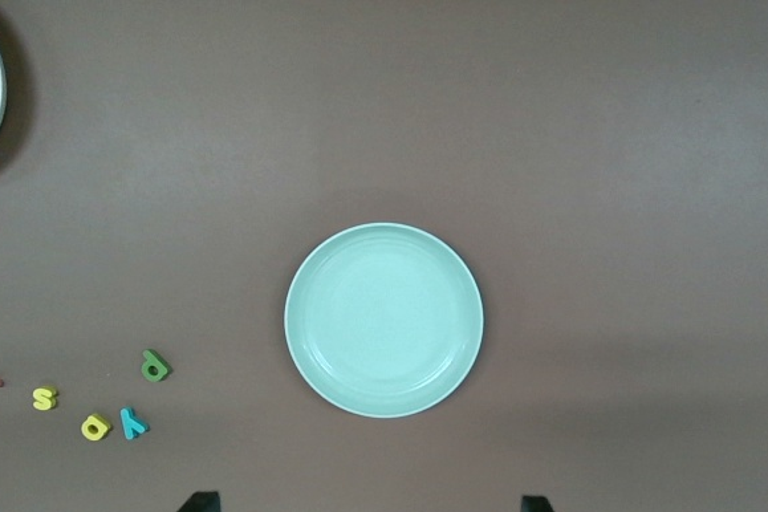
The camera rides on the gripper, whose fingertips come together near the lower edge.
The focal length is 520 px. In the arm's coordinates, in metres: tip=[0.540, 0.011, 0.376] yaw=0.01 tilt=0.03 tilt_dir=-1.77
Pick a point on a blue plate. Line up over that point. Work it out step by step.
Blue plate: at (384, 305)
Going straight down, the gripper lands at: (397, 326)
Offset right in the picture ≈ -0.014 m
Offset up in the picture ≈ 0.021 m
Picture right, in the arm's axes = (cos(yaw), sin(yaw)) = (cos(0.01), sin(0.01)) = (1.000, 0.010)
Picture up, in the arm's axes = (-sin(yaw), cos(yaw)) = (-0.010, 1.000)
Move = offset right × picture right + offset up × picture up = -0.014 × (1.000, 0.010) + 0.021 × (-0.010, 1.000) = (-0.014, 0.021) m
Target = tip + move = (0.540, 0.011) + (-0.014, 0.021) = (0.526, 0.032) m
Distance to move = √((-0.014)² + 0.021²) = 0.025 m
Lined up before moving (within 0.02 m)? 0.025 ≥ 0.02, so no
